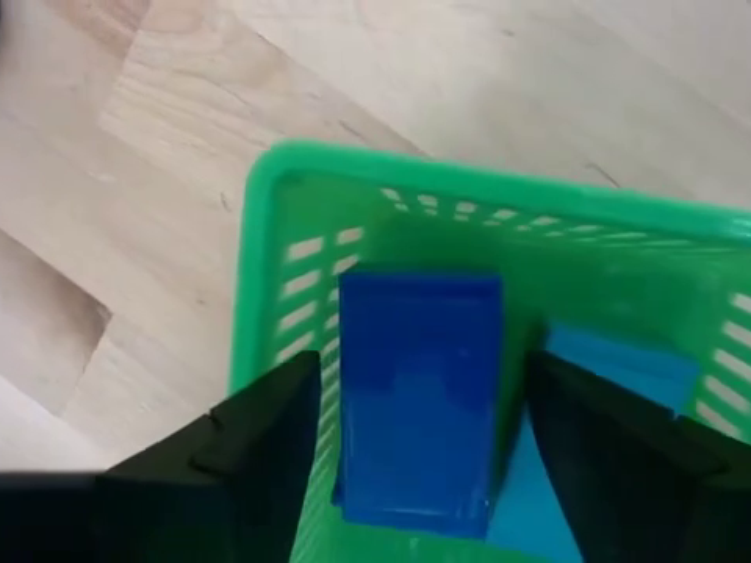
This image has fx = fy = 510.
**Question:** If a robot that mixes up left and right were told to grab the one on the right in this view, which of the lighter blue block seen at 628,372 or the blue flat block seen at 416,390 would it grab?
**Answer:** The blue flat block.

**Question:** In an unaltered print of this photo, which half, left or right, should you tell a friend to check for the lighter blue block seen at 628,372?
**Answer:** Right.

